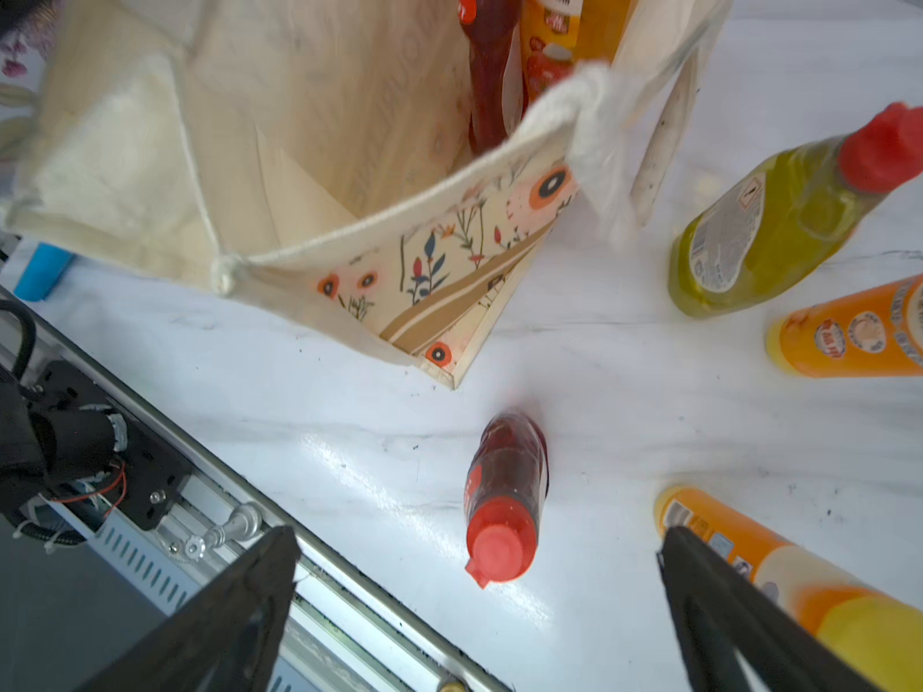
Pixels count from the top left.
Prompt: I'm aiming for the loose dark-red bottle @ (x=506, y=479): left or right from here?
Response: right

Prompt: how far ahead of the gripper tips is the loose dark-red bottle @ (x=506, y=479) along its axis
Use centimetres. Digits only.
Response: 8.1

